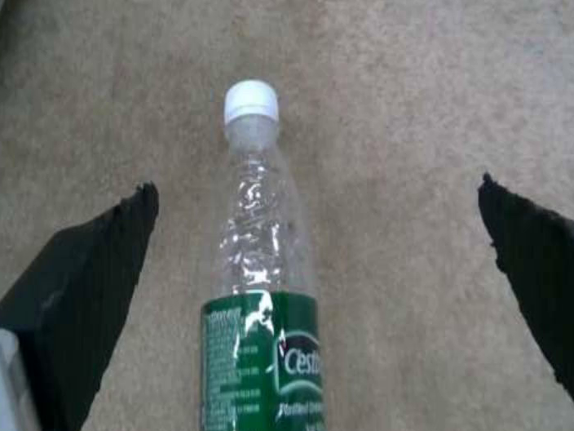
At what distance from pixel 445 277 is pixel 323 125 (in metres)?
0.103

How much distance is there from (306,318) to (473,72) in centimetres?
19.2

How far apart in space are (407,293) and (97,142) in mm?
194

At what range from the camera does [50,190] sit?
0.223 metres

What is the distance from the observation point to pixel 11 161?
0.736 feet

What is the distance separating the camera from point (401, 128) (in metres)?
0.260

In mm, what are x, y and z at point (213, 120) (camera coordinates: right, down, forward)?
(-46, -44, 245)

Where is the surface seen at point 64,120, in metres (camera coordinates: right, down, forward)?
(-0.132, -0.042, 0.234)

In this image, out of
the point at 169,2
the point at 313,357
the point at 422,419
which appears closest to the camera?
the point at 313,357

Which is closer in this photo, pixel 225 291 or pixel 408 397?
pixel 225 291

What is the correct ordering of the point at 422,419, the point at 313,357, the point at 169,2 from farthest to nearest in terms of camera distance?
the point at 169,2, the point at 422,419, the point at 313,357

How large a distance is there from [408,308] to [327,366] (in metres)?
0.054

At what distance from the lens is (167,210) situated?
0.228 metres

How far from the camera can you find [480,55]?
283 mm

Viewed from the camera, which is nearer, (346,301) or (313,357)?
(313,357)

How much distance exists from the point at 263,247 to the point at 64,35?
17.1 centimetres

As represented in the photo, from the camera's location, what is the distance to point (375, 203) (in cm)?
24.5

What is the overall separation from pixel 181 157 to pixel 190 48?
0.058 metres

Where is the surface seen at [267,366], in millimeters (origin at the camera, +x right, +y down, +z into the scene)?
(-8, 48, 168)

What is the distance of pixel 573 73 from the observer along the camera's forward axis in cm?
28.9

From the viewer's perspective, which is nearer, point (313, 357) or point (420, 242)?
point (313, 357)

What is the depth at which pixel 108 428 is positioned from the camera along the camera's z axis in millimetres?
199

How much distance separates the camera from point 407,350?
226 millimetres
